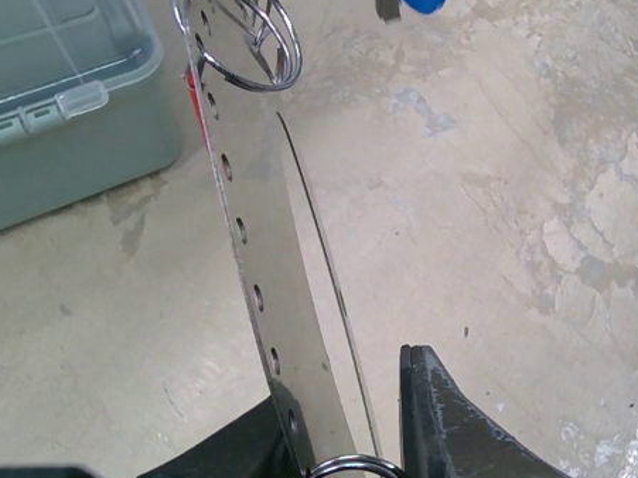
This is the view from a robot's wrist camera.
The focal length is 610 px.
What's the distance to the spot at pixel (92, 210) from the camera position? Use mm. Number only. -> 464
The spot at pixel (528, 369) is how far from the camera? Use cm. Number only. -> 38.2
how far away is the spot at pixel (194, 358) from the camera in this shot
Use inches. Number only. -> 15.9
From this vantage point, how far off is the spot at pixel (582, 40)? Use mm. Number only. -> 521
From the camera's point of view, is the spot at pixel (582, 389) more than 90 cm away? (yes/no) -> no
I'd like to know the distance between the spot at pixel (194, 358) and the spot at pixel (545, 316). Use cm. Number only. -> 23.5
